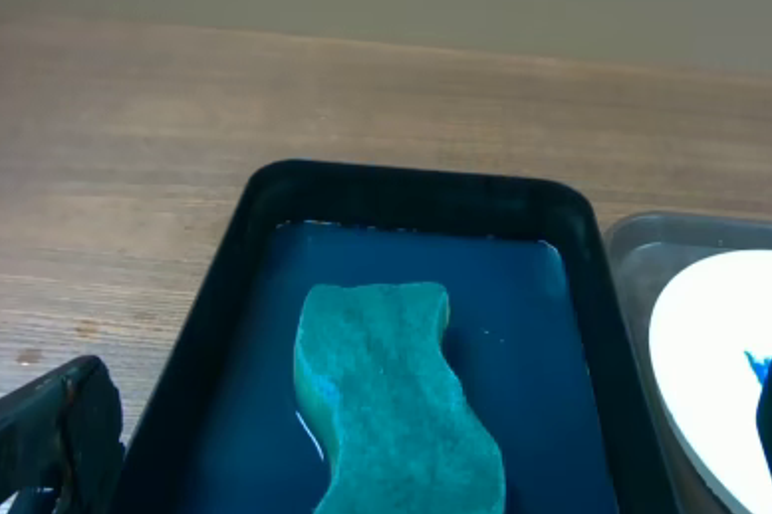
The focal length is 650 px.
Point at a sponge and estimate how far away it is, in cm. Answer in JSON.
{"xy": [399, 397], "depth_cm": 24.9}
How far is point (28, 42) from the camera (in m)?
0.545
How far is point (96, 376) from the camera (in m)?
0.091
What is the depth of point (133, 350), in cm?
29.4
